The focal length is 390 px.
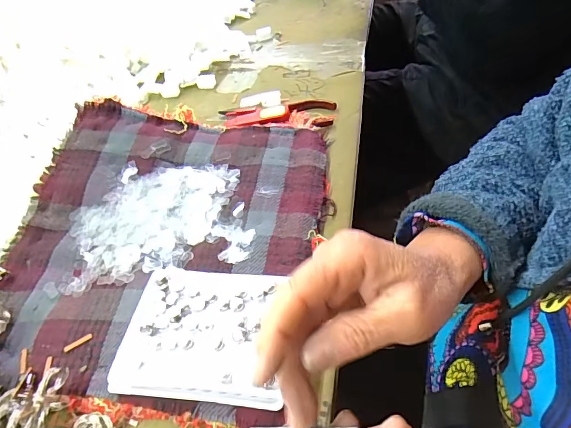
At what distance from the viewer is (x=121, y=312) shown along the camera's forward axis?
33.5 cm

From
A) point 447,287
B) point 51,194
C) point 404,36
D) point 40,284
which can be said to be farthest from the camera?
point 404,36

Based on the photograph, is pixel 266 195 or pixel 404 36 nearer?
pixel 266 195

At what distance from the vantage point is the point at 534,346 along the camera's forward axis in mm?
228

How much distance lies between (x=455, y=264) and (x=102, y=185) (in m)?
0.360

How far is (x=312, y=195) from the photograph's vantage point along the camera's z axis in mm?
397

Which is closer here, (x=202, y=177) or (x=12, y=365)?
(x=12, y=365)

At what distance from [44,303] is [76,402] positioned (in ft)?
0.329

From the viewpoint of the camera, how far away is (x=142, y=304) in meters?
0.320

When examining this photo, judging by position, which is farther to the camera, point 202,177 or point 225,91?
point 225,91

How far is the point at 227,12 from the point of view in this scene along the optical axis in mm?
764

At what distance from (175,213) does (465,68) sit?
22.02 inches

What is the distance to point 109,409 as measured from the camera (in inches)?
11.37

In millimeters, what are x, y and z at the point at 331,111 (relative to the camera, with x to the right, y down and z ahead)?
(60, -132, 505)

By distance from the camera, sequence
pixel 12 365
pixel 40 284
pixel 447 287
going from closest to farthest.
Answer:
pixel 447 287 → pixel 12 365 → pixel 40 284

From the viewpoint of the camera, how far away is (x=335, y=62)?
1.961 feet

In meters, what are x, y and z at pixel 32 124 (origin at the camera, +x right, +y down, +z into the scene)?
(-0.353, -0.125, 0.567)

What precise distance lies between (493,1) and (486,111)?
0.193 m

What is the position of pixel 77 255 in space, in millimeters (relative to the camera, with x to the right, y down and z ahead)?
(-197, 39, 382)

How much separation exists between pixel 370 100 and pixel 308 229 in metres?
0.451

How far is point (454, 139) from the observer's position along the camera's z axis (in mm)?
764

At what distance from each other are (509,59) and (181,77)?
0.519 m

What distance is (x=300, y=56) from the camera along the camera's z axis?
2.047 ft
